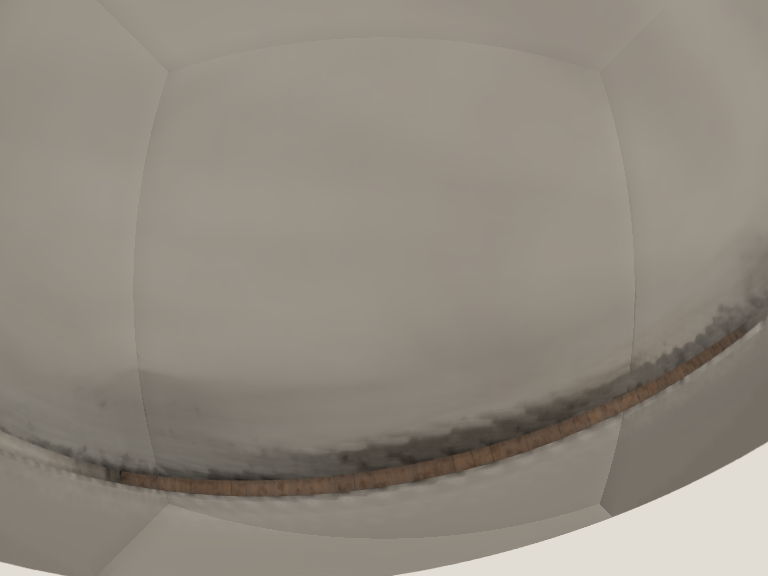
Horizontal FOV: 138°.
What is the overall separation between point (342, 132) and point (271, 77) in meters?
0.029

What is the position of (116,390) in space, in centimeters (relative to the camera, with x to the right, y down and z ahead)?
(-27.4, 10.5, 23.4)

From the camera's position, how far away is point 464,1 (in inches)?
2.39

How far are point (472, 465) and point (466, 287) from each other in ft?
5.582

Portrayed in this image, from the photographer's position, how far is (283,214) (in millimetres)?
115

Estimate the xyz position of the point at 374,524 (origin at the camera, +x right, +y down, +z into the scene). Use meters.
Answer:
(-0.001, 0.033, 0.036)

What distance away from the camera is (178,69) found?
0.062m

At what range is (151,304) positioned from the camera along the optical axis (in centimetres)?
14.1

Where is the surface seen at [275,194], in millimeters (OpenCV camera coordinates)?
(-39, -34, 107)

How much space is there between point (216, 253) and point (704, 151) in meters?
0.269

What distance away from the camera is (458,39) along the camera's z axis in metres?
0.071

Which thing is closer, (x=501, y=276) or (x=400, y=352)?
(x=501, y=276)

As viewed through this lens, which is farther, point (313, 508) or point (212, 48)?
point (313, 508)

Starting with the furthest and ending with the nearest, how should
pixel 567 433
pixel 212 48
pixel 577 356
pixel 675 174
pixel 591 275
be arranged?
pixel 567 433, pixel 577 356, pixel 591 275, pixel 675 174, pixel 212 48

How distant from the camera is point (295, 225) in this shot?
4.74 inches

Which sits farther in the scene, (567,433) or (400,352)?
(567,433)

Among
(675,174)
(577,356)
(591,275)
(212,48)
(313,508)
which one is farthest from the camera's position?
(577,356)

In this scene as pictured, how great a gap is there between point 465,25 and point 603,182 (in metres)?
0.103

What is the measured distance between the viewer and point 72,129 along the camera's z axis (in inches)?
2.38

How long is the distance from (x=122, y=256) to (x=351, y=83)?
0.123m

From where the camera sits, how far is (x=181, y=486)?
148.3 centimetres

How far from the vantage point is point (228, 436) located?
420 mm

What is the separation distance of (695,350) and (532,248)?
6.445 ft
